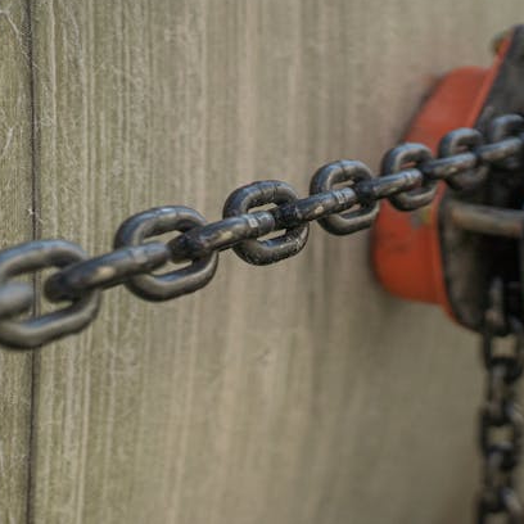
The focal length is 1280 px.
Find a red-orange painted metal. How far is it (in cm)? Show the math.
Position in the image: (420, 226)
Endpoints: (400, 296), (461, 69)
Span in pixels = √((461 − 400)² + (296 − 69)²) = 235 px
Physical span ≈ 10.1 cm
Depth = focal length × physical span ÷ span in pixels = 1280 × 10.1 ÷ 235 = 55.0 cm
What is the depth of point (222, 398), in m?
0.51
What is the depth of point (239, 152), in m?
0.49
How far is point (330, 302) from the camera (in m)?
0.55
